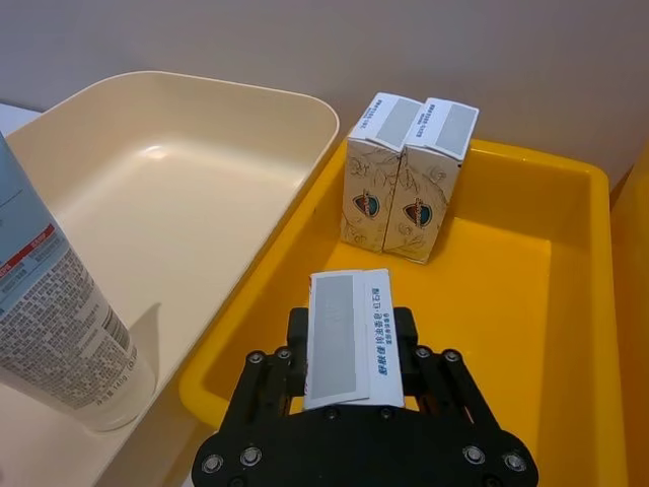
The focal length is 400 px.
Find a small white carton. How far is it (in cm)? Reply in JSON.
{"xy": [438, 139], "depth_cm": 23.5}
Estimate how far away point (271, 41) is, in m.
0.313
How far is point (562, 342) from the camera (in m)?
0.225
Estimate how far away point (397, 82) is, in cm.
29.5
